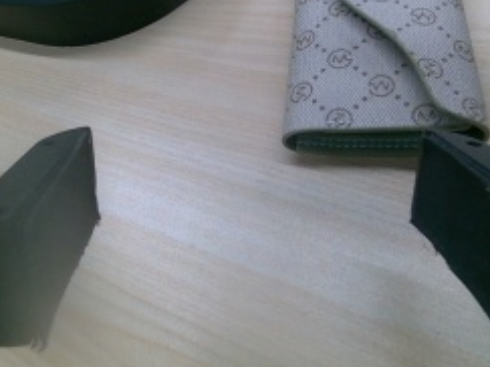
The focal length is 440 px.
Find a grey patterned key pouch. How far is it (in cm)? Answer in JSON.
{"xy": [384, 67], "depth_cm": 15.1}
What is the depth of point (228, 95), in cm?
18.8
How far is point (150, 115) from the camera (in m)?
0.193
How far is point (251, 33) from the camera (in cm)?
20.5
